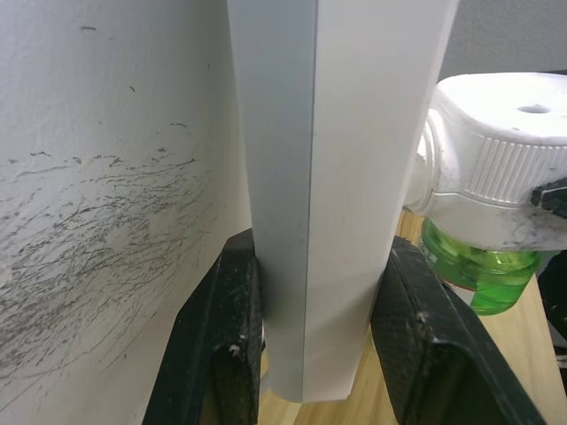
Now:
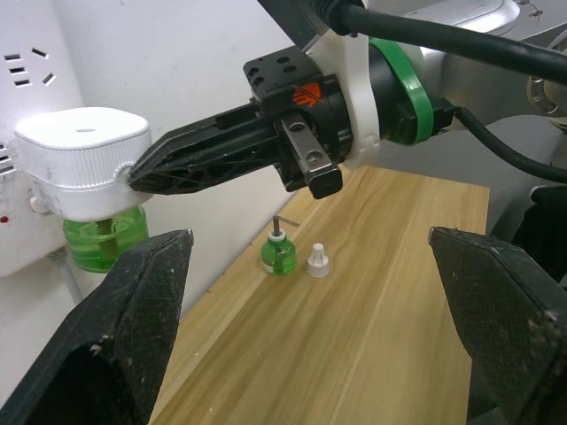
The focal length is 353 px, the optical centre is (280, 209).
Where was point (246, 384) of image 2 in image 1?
out of view
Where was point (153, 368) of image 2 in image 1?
on the gripper
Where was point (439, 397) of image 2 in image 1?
out of view
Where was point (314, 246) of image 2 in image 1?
hidden
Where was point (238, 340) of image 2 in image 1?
out of view
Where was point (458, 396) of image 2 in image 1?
out of view
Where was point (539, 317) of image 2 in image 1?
on the gripper
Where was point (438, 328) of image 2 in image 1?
out of view
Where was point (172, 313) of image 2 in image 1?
on the gripper
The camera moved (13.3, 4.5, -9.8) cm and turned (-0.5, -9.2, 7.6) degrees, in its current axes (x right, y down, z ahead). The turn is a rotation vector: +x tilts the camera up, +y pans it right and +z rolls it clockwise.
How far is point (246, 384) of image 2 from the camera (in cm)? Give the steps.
Match in image 1: out of view, so can't triangulate
Depth ≈ 32.6 cm
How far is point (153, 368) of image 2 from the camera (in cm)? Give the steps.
Match in image 1: it moves with the camera, so can't triangulate
Depth ≈ 7.2 cm
